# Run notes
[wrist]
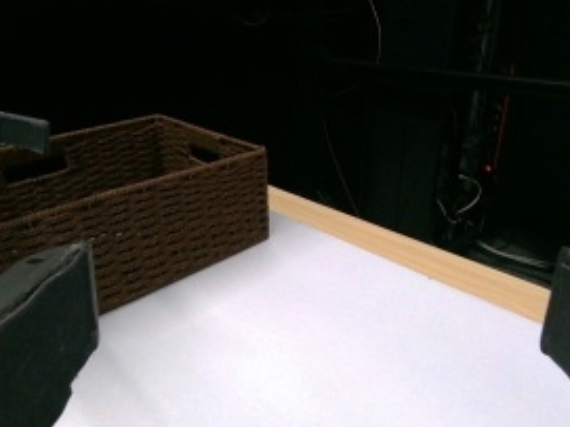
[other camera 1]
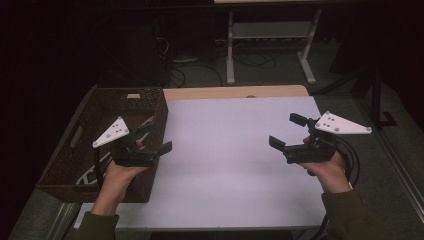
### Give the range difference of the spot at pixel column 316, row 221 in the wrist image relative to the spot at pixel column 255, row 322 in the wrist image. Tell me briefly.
23.6 centimeters, approximately.

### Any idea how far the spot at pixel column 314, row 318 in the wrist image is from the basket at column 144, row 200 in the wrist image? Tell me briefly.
Approximately 20.3 centimeters.

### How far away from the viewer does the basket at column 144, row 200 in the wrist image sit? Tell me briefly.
Roughly 44.9 centimeters.

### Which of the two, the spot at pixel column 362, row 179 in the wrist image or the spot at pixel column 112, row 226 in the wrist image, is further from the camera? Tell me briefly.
The spot at pixel column 362, row 179 in the wrist image, it's more distant.

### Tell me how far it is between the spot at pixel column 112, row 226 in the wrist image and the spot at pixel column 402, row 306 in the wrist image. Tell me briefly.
Looks like 29.4 centimeters.

